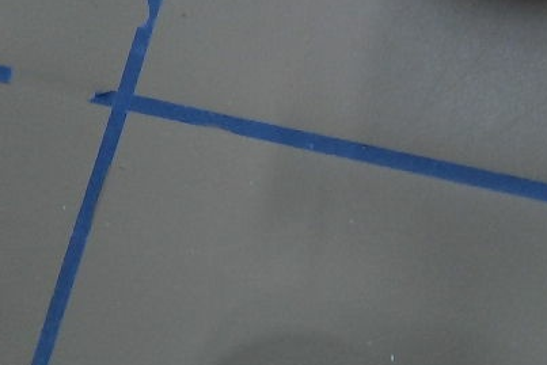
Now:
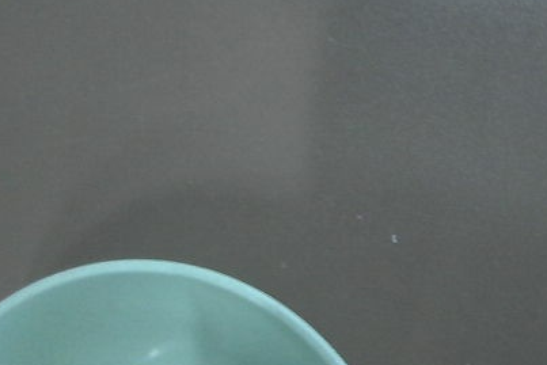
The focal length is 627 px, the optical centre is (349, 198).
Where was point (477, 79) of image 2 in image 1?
[449, 251]
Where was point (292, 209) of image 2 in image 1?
[326, 338]
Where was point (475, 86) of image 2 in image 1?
[448, 255]
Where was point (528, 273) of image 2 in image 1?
out of view
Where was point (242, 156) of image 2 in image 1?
[292, 301]
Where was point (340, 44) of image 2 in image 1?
[358, 225]
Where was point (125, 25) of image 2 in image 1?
[215, 209]
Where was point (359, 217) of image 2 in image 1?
[370, 344]
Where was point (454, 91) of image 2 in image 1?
[433, 259]
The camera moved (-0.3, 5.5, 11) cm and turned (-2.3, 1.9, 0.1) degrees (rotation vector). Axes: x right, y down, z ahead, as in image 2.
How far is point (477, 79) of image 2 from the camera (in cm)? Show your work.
In image 1: (449, 251)
Lens distortion: small
Without the rotation = (449, 251) rotated by (2.3, -1.9, -0.1) degrees = (428, 225)
Disparity in y = 225 - 79 = 146 px
Pixels from centre = 225 - 198 = 27 px
Depth = (focal length * move down - pixels from centre * move ahead) / disparity = (627 * 5.5 - 27 * 11) / 146 = (3448.5 - 297) / 146 = 3151.5 / 146 = 21.6 cm
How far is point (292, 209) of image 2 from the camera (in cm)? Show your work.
In image 1: (326, 338)
Lens distortion: small
Without the rotation = (326, 338) rotated by (2.3, -1.9, -0.1) degrees = (306, 312)
Disparity in y = 312 - 209 = 103 px
Pixels from centre = 312 - 198 = 114 px
Depth = (focal length * move down - pixels from centre * move ahead) / disparity = (627 * 5.5 - 114 * 11) / 103 = (3448.5 - 1254) / 103 = 2194.5 / 103 = 21.3 cm
